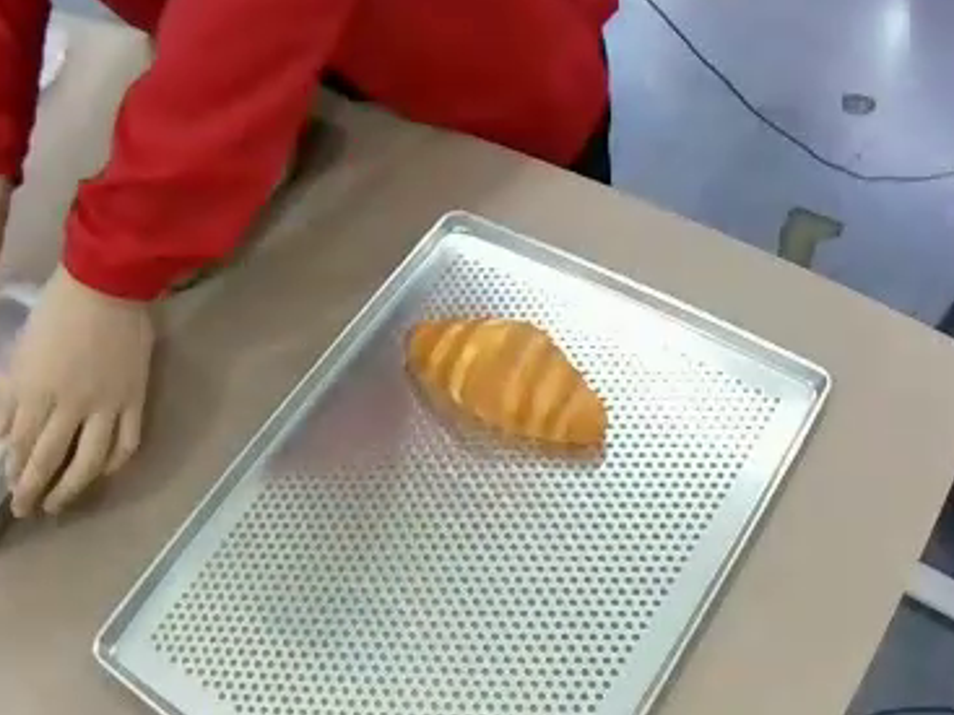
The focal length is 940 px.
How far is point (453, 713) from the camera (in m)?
0.522
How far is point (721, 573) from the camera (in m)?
0.537
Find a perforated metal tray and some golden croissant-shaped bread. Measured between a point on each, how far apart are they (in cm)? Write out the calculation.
Perforated metal tray: pixel (438, 620), depth ≈ 54.8 cm
Golden croissant-shaped bread: pixel (500, 370), depth ≈ 57.1 cm
Difference in the image plane ≈ 15.3 cm
Depth difference = 57.1 - 54.8 = 2.3 cm
Total distance = √(difference in the image plane² + depth difference²) = √(15.3² + 2.3²) = 15.5 cm
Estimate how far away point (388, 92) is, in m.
0.717
